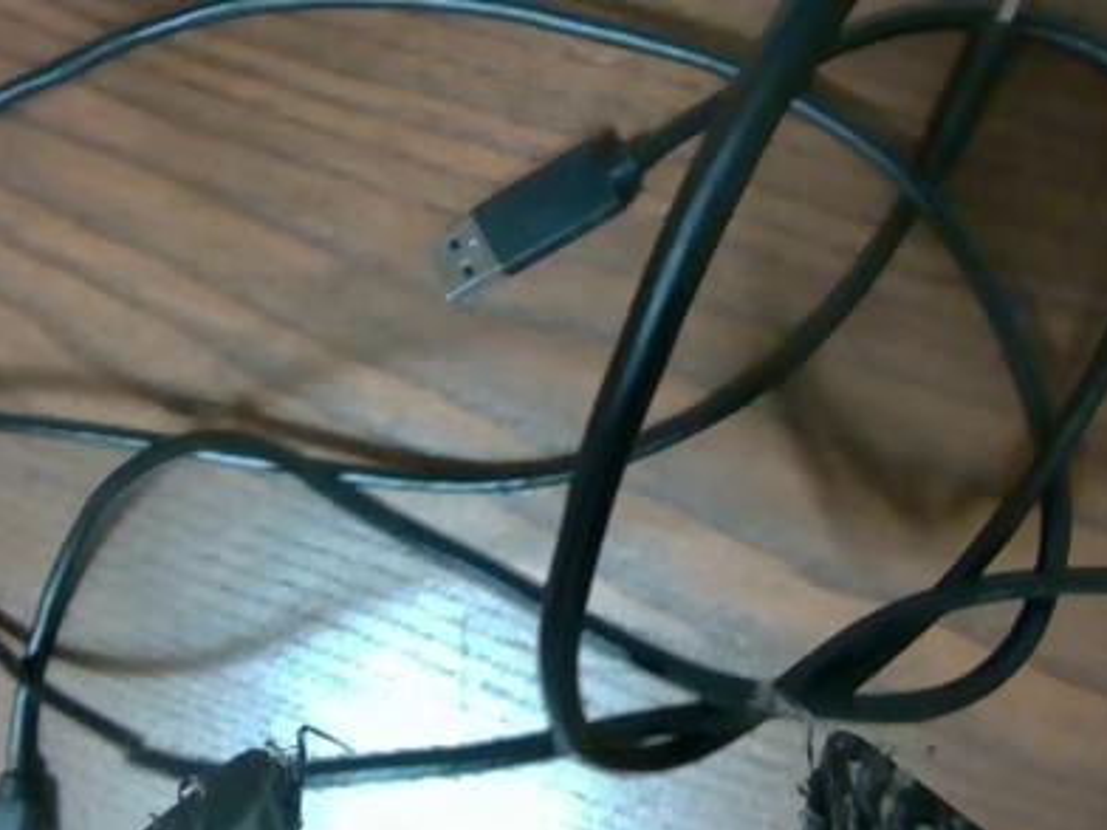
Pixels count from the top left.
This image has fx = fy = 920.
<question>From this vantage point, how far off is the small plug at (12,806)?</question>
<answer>22.9 cm</answer>
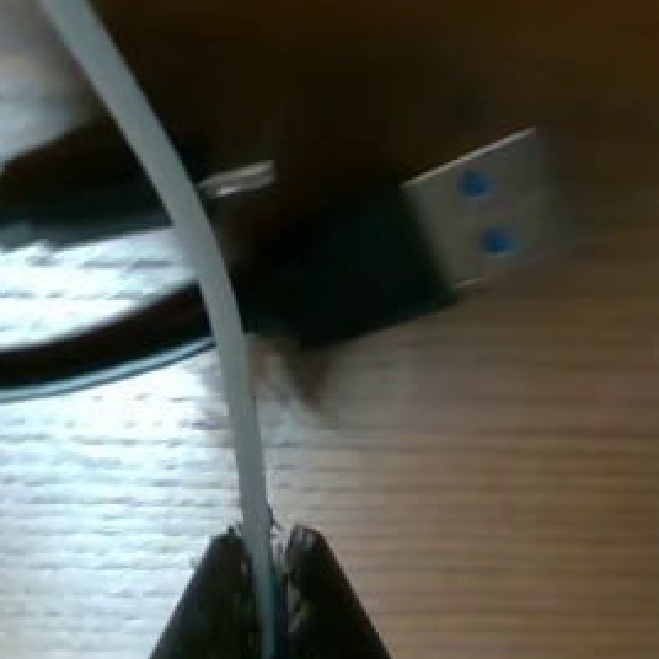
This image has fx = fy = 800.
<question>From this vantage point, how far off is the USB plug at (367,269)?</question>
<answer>8.8 cm</answer>
